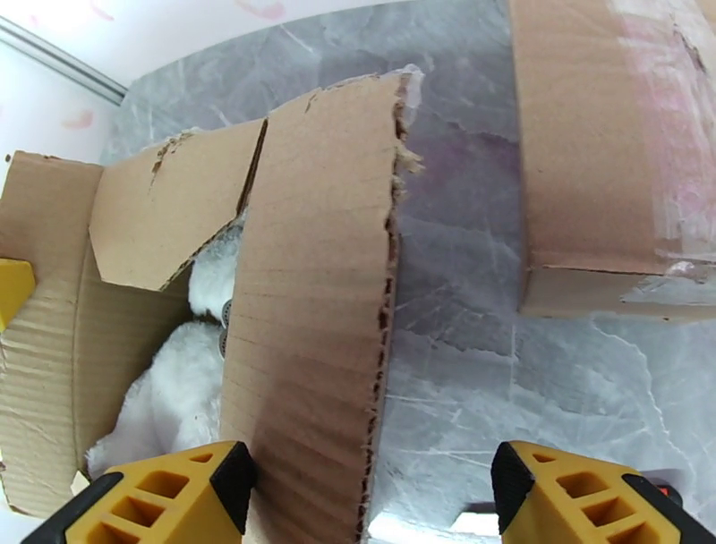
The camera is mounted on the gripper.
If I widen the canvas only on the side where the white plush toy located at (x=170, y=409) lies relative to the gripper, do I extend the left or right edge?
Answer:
left
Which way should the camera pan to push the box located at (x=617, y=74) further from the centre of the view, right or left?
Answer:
left
